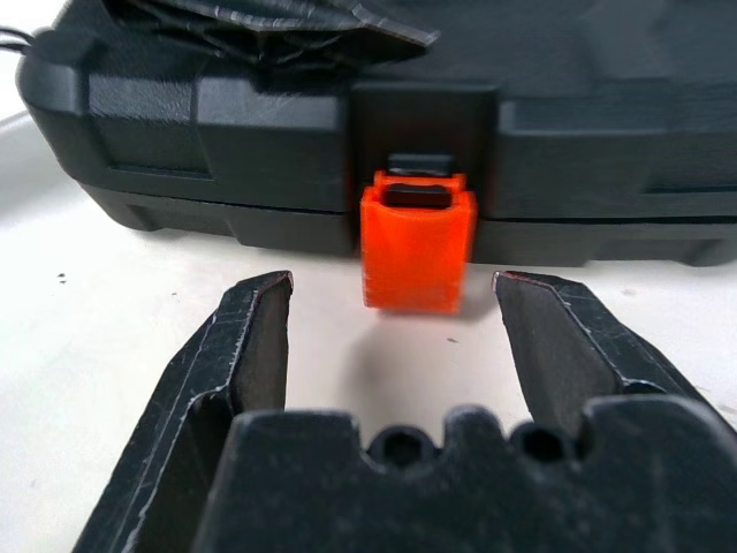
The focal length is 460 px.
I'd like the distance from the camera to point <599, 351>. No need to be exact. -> 0.07 m.
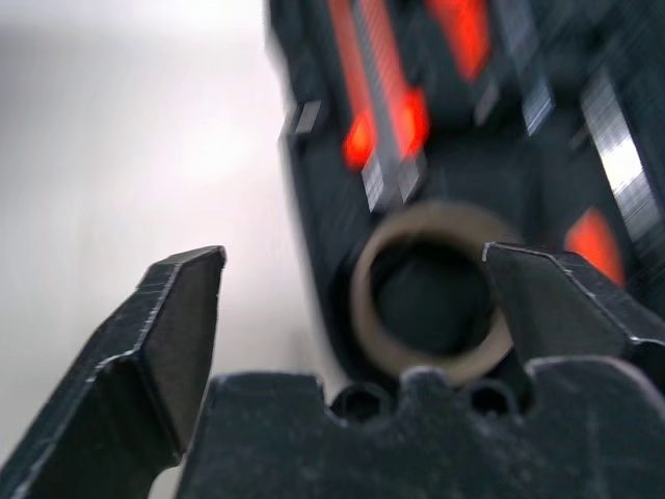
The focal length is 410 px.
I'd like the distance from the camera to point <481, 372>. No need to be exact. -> 0.11 m.
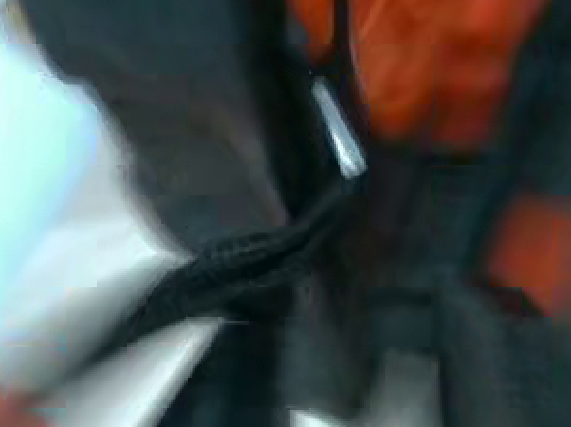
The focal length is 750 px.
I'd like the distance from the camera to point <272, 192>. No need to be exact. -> 0.08 m.
